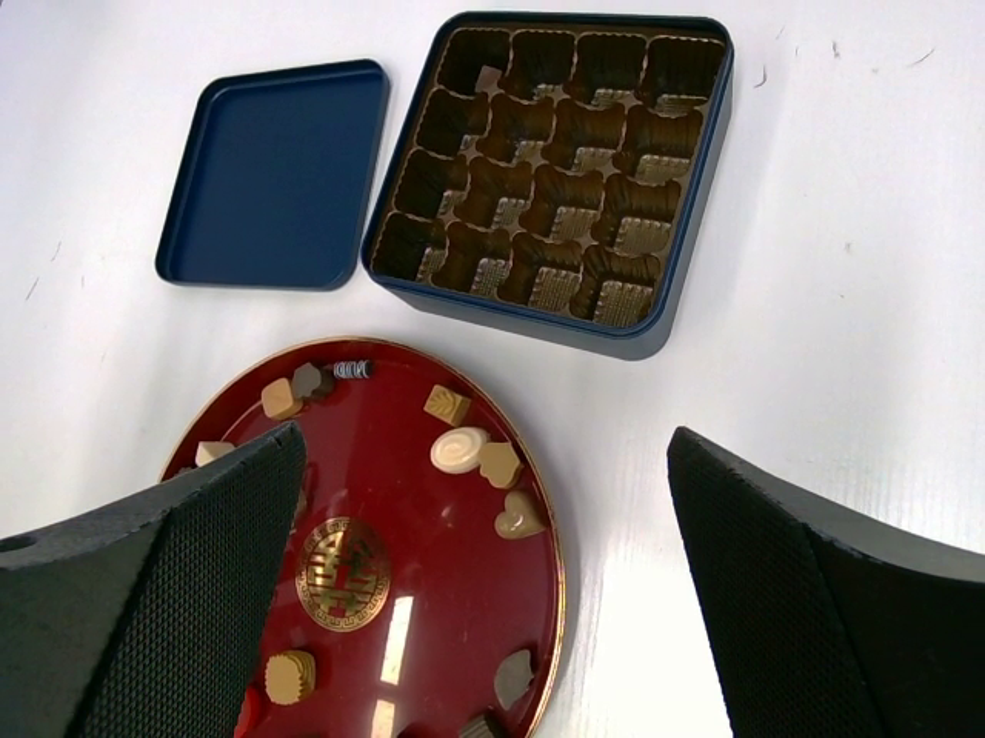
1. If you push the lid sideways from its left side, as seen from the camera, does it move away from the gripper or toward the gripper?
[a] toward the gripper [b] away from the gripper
[a] toward the gripper
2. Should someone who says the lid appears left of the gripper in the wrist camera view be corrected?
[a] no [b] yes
[a] no
